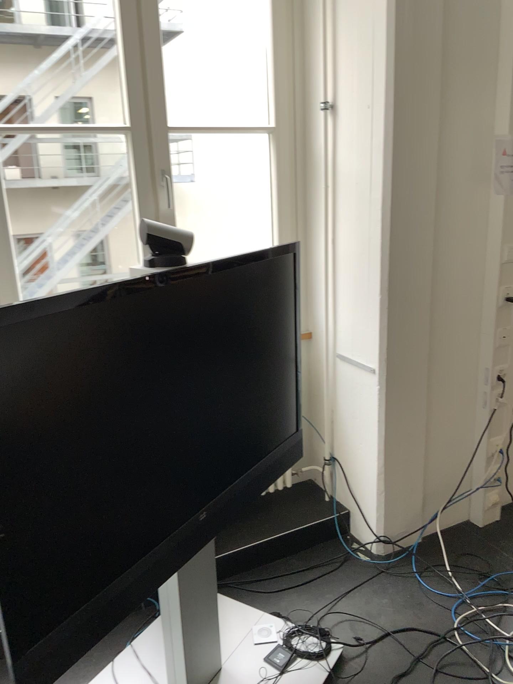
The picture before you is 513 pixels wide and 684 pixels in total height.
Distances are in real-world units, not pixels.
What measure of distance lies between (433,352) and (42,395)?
5.70 feet

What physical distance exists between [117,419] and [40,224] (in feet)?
3.54

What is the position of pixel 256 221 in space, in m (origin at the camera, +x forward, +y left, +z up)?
(3.08, -0.01, 0.61)

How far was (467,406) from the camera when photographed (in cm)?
258

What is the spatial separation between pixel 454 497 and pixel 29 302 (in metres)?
2.17

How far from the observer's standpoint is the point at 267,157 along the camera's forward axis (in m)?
2.89

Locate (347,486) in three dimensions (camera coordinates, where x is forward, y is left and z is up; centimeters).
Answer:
(268, -43, -71)

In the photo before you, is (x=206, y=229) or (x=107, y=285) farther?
(x=206, y=229)

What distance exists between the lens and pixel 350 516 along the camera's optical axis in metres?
2.67

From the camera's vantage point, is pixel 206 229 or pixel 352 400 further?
pixel 206 229

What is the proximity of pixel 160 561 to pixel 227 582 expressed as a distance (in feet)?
2.92

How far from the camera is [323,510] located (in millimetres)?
2658

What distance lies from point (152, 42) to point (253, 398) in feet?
4.49

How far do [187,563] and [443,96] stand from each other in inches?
73.8

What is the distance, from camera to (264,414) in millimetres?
1964

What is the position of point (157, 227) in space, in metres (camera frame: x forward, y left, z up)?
(1.47, 0.25, 0.28)

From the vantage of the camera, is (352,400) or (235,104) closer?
(352,400)

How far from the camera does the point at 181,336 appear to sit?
1.53m

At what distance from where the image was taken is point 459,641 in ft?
6.64

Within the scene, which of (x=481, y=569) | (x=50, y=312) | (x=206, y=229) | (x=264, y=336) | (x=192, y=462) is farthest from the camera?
(x=206, y=229)

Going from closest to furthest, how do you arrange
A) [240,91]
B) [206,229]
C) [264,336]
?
[264,336], [240,91], [206,229]

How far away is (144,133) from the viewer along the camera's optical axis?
7.14 ft

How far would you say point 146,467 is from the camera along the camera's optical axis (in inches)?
57.5
